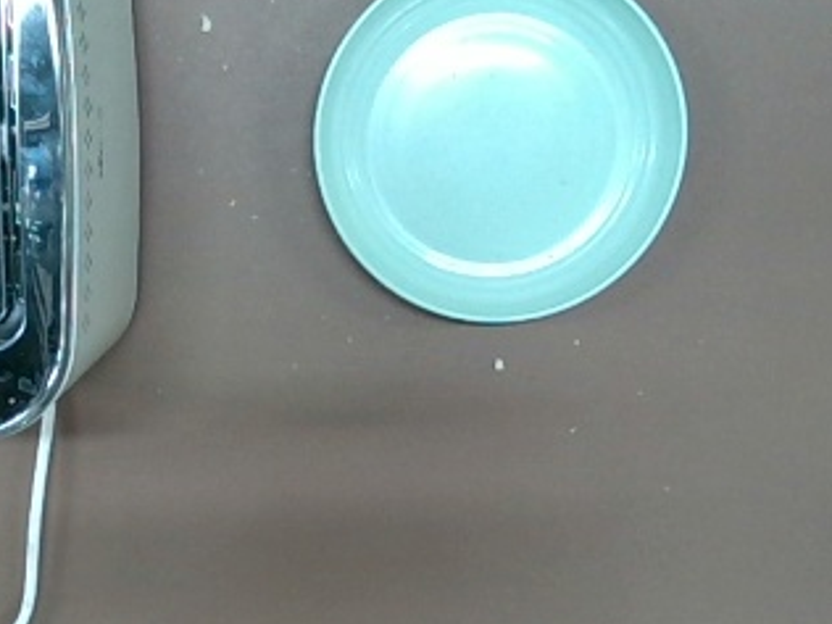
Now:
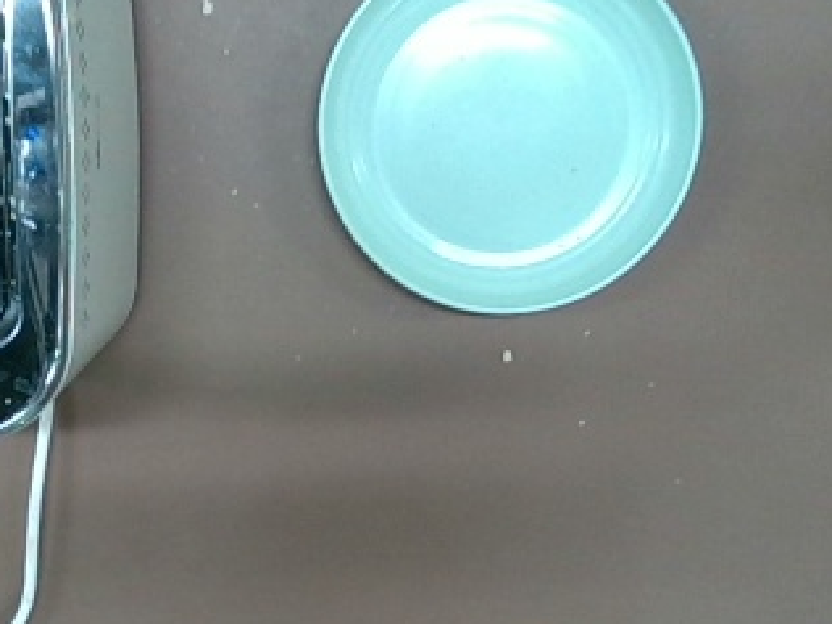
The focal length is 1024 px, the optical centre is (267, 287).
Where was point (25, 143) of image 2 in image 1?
[30, 151]
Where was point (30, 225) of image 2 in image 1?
[34, 231]
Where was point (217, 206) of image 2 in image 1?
[215, 218]
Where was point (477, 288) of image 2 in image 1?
[470, 297]
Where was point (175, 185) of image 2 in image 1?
[174, 197]
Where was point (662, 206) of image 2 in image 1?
[649, 218]
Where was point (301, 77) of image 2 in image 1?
[298, 92]
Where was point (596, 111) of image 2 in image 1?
[584, 126]
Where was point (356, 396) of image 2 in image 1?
[352, 404]
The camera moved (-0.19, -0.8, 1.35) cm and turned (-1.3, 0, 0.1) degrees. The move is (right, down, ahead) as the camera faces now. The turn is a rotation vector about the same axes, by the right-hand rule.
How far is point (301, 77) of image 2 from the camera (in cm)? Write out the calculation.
Same point in image 1: (298, 92)
Lens distortion: small
With the camera's turn undone = (298, 92) rotated by (1.3, 0, -0.1) degrees = (298, 68)
Disparity in y = 68 - 77 = -9 px, too small to triangulate
Depth ≈ 55.4 cm
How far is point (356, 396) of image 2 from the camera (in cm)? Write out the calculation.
Same point in image 1: (352, 404)
Lens distortion: small
With the camera's turn undone = (352, 404) rotated by (1.3, 0, -0.1) degrees = (352, 380)
Disparity in y = 380 - 396 = -16 px
Pixels from centre = 380 - 287 = 93 px
Depth = (focal length × move down - pixels from centre × move ahead) / disparity = (1024 × (-0.8) - 93 × 1.35) / (-16) = (-819.2 - 125.55) / (-16) = -944.75 / (-16) = 59.0 cm
